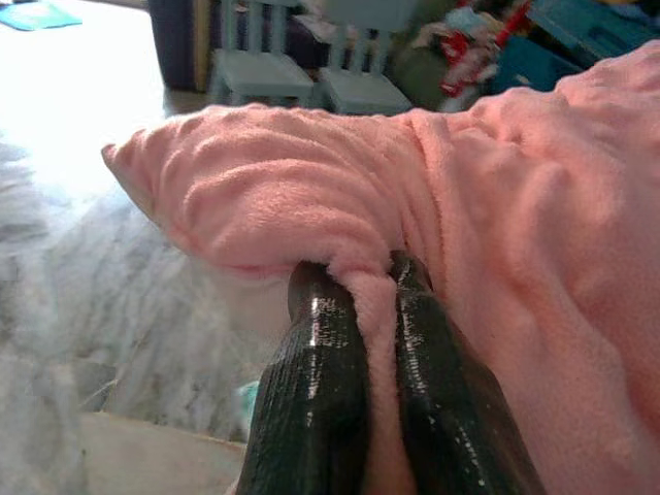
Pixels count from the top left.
Query: is the spot at pixel [581, 122] closer than 10in to the camera
Result: Yes.
Query: The spot at pixel [561, 23] and the spot at pixel [30, 407]: which is further from the camera?
Result: The spot at pixel [561, 23].
Query: Next: depth of the spot at pixel [187, 421] minus depth of the spot at pixel [301, 224].
Result: 29.2in.
Query: Is the spot at pixel [130, 256] more distant from the camera than 100in?
Result: No.
Query: How far would I have to move to get from the spot at pixel [561, 23] to the spot at pixel [581, 122] in a straight line?
Result: 47.2in.
Query: So how far away from us is the spot at pixel [420, 208] in this picture?
Result: 4.6in.
Query: Please compute the straight-line distance between the spot at pixel [187, 421] and the spot at pixel [420, 208].
Result: 33.9in.
